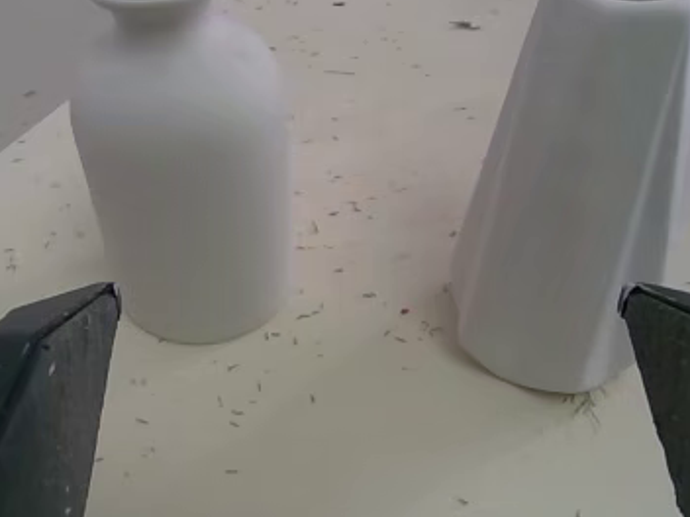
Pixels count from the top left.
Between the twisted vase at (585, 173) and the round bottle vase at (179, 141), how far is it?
~4.9 inches
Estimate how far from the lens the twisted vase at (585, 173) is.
~9.1 inches
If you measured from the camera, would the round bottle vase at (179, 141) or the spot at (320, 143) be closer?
The round bottle vase at (179, 141)
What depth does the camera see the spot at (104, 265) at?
~13.2 inches
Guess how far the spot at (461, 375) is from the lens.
~11.6 inches
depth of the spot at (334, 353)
~11.9 inches
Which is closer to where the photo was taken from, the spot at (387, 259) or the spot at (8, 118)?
The spot at (387, 259)
